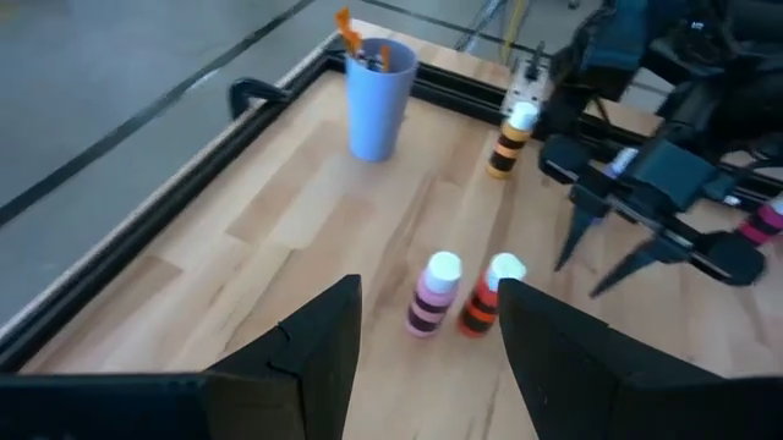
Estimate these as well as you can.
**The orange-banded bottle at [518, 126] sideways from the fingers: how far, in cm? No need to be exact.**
right by 13

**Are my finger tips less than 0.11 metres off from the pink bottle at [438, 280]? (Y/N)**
N.

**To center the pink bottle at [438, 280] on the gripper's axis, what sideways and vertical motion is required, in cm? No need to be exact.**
right by 2 and down by 9

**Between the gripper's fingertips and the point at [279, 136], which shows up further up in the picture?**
The point at [279, 136].

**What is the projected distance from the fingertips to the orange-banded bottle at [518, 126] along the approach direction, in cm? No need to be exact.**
38

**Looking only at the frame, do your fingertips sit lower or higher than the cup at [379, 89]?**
Lower.

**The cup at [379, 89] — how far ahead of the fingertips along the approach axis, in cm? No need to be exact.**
34

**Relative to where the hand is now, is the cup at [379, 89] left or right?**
left

